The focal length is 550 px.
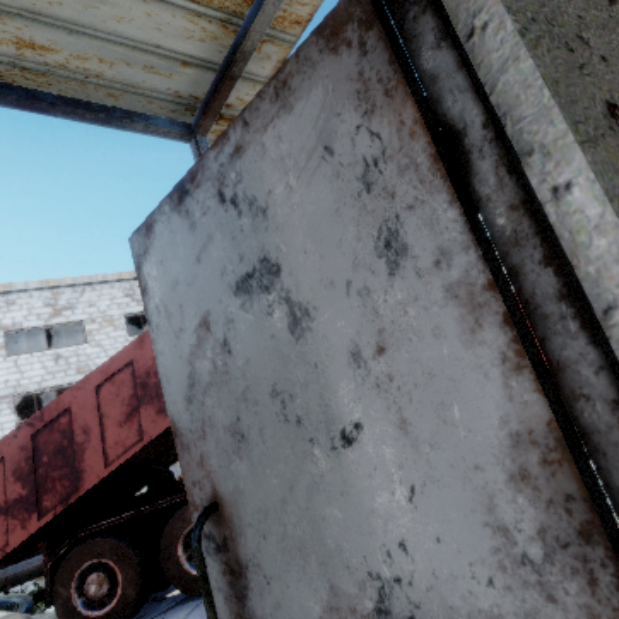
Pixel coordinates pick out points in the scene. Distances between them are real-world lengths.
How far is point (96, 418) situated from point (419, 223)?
8790mm

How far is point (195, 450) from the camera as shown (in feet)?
5.37

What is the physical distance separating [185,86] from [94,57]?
0.38 meters

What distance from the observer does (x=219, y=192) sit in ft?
4.82

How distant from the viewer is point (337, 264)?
3.82ft

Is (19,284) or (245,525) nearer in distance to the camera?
(245,525)

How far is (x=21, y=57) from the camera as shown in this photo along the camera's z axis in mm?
2114

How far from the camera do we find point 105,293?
24818 mm

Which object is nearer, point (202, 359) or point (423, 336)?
point (423, 336)

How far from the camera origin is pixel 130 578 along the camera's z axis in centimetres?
855

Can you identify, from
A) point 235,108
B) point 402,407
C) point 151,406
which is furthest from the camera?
point 151,406

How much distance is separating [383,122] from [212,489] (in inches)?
42.9

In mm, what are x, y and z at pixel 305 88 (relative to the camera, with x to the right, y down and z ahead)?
(-8, -505, 1196)

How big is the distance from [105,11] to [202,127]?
660 millimetres

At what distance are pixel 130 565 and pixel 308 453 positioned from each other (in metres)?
8.42

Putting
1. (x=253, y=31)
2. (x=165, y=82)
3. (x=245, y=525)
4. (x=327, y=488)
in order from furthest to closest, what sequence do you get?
(x=165, y=82), (x=253, y=31), (x=245, y=525), (x=327, y=488)

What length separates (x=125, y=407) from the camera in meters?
8.92

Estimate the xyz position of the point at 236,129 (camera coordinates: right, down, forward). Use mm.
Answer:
(-185, -472, 1394)

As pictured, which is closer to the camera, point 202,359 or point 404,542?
point 404,542

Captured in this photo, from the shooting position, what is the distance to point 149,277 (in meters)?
1.78

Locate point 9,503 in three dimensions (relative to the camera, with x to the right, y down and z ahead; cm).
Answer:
(-435, 278, 875)

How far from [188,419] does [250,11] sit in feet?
4.89

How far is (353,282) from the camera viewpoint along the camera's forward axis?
1.14 metres
